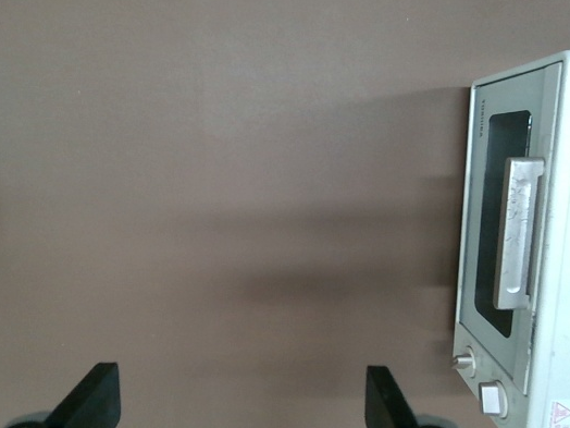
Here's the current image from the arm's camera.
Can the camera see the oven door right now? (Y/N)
Y

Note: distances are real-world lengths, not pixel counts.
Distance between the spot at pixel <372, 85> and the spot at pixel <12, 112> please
Looks like 18.3 in.

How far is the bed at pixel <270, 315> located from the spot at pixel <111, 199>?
I can't spot any bed.

